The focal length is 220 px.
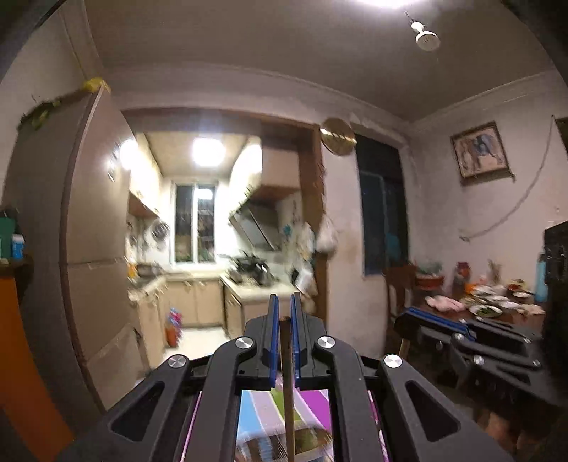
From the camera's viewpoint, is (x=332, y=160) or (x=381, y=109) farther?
(x=381, y=109)

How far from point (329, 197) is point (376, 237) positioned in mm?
648

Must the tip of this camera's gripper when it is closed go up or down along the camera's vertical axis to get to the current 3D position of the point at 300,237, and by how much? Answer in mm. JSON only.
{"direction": "up", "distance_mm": 68}

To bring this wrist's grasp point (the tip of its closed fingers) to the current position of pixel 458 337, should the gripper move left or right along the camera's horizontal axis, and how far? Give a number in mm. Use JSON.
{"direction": "right", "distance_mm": 100}

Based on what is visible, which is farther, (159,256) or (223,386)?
(159,256)

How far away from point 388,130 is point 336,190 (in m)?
1.16

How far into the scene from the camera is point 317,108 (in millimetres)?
1616

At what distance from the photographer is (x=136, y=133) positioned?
1.34 metres

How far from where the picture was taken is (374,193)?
1.92 m

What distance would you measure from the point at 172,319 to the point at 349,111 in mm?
3053

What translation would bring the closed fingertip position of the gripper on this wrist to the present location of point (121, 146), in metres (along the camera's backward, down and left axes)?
(-0.656, -0.511, 0.805)

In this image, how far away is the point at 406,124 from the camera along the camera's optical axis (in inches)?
79.46

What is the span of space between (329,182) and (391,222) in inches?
35.09

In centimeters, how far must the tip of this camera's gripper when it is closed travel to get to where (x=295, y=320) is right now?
3.6

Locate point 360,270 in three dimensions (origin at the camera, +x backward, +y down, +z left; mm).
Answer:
(-1689, 233, -625)

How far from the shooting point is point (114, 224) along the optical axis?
2.718 ft

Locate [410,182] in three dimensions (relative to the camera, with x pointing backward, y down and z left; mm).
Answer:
(-2122, -673, -1441)

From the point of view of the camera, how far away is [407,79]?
4.202ft

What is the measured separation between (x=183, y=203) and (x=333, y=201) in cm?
264.1

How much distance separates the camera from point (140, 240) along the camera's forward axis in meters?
2.83

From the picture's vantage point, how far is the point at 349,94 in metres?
1.67

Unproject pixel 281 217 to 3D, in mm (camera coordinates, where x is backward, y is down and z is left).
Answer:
(-2316, -263, 18)

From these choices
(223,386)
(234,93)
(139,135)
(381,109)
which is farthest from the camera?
(381,109)

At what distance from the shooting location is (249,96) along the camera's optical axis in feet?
4.55

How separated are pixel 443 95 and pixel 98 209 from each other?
2746 mm

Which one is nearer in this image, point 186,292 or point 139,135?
point 139,135

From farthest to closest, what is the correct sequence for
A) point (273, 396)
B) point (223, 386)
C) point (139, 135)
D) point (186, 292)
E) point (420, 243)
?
point (186, 292)
point (420, 243)
point (139, 135)
point (273, 396)
point (223, 386)
